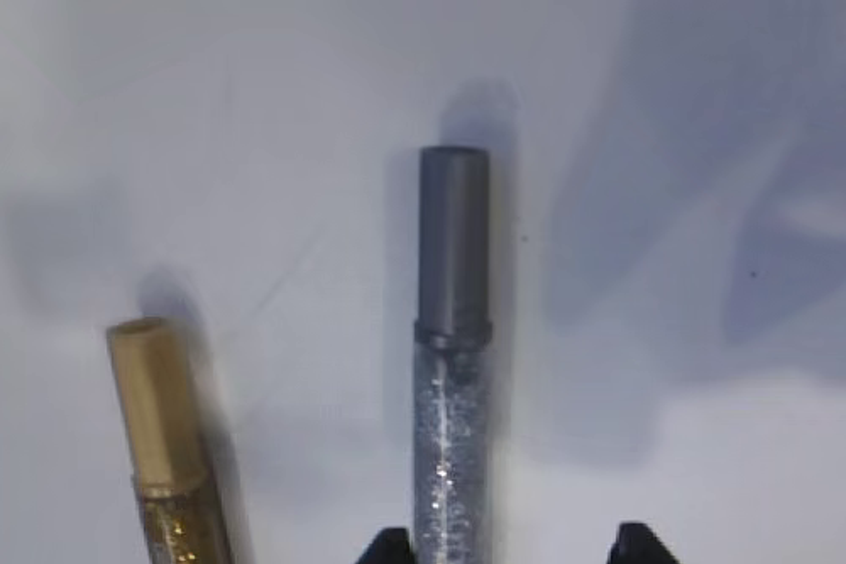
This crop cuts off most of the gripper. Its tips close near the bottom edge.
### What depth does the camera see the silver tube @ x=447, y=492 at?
15.8cm

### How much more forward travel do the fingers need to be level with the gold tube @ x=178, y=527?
4.0cm

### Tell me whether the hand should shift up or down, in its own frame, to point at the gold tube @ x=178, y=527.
down

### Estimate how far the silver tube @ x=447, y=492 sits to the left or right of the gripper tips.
left by 1.1cm

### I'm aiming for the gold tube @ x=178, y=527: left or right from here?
left

